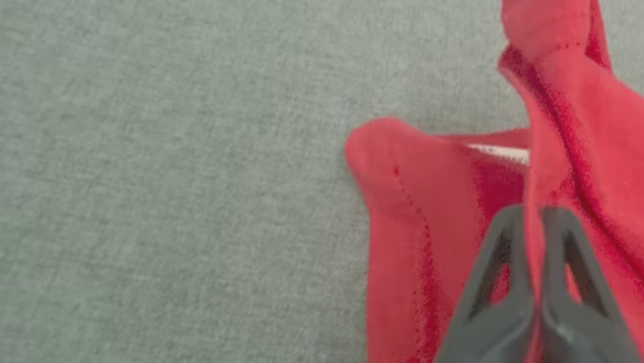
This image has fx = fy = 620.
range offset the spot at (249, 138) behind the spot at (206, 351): 1.3 inches
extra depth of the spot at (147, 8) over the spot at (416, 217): 1.7 inches
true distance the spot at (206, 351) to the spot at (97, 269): 1.3 inches
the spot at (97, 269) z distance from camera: 6.5 inches
